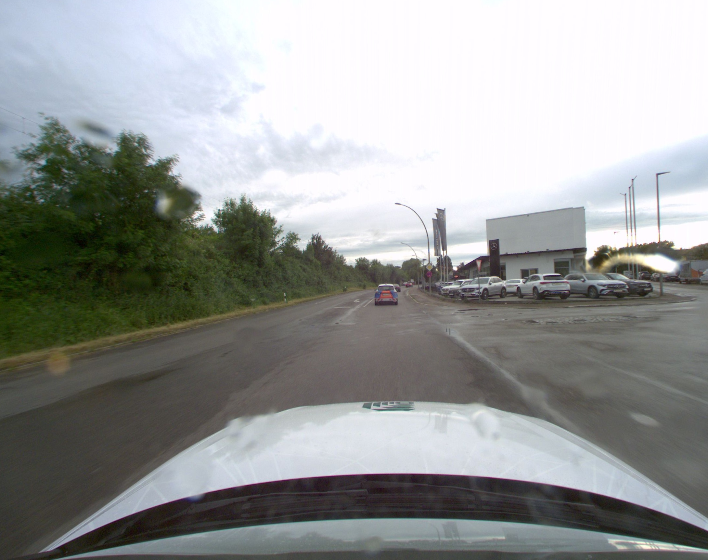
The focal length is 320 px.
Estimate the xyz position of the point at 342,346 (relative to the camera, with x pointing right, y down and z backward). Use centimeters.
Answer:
(-24, 166, -797)

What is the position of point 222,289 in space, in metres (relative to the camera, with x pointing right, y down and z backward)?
(-9.24, 0.72, -23.53)

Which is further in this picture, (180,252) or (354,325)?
(180,252)

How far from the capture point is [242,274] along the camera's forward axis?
89.6 feet

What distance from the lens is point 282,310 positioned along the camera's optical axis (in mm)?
22771

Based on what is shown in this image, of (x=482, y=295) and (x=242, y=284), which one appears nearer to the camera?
(x=482, y=295)

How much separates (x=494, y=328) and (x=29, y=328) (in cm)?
1430

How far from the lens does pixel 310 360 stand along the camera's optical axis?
6.55 metres

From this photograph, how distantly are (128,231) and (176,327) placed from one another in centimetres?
674

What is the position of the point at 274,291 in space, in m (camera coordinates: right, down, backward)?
(-7.35, 1.07, -30.54)

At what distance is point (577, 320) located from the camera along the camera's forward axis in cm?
1006

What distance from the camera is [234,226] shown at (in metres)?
29.8

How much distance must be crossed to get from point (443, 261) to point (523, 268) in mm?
19069

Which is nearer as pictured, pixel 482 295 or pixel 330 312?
pixel 330 312

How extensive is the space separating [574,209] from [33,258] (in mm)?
52197

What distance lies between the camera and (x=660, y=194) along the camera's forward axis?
1946 cm

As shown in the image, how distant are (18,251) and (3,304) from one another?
81.7 inches

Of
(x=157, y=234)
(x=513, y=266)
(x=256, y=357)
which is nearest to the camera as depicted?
(x=256, y=357)

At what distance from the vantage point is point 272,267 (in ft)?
108

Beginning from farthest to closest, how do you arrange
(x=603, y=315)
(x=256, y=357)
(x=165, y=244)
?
(x=165, y=244) > (x=603, y=315) > (x=256, y=357)

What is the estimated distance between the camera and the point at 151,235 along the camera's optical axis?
1527 centimetres

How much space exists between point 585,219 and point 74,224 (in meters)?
51.3

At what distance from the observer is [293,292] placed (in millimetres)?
34905
